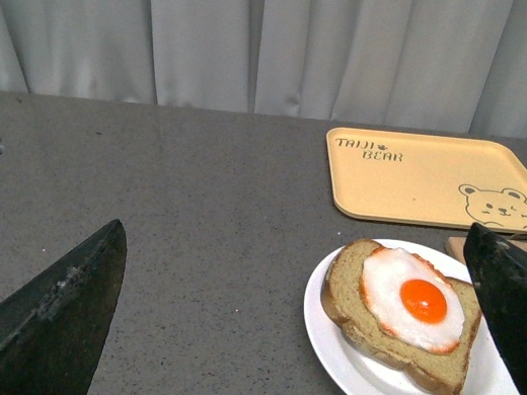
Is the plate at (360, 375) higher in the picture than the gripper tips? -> No.
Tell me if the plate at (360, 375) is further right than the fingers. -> Yes.
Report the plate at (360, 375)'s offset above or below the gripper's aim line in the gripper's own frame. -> Down 25.2 centimetres.
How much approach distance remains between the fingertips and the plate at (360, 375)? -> Roughly 12.0 centimetres.
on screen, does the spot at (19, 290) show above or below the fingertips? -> Below.
